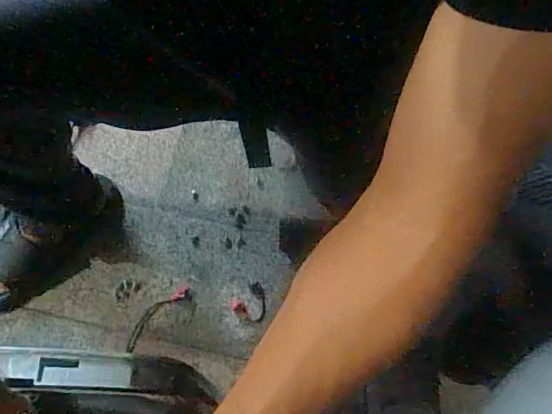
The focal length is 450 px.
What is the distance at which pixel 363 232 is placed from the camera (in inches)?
10.41

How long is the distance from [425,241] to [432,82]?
8.2 cm

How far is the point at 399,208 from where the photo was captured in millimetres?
243

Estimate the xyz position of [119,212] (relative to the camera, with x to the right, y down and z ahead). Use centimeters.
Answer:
(-26.4, 1.0, 76.0)

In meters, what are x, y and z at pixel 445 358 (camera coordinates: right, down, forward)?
(0.121, 0.109, 0.331)

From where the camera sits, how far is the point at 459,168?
0.23m

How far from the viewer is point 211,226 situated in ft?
2.47

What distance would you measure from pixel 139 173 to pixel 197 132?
126 mm

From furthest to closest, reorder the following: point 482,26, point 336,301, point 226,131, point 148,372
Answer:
point 226,131, point 148,372, point 336,301, point 482,26

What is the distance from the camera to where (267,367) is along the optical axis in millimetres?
285

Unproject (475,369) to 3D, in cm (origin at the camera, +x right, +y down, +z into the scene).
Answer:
(13.5, 10.9, 31.2)

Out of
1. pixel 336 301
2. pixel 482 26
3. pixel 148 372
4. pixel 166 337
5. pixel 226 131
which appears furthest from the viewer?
pixel 226 131

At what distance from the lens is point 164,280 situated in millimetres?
724

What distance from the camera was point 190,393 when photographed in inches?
16.41

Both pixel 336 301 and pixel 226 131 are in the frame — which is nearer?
pixel 336 301

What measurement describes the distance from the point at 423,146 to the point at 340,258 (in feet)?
0.27

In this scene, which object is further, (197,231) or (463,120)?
(197,231)

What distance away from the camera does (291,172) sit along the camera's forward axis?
0.78 meters

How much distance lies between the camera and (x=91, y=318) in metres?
0.70

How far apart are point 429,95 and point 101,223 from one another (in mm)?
640

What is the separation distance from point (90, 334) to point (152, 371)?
0.31 m

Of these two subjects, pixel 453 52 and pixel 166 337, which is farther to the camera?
pixel 166 337

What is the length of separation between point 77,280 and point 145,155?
0.787 feet
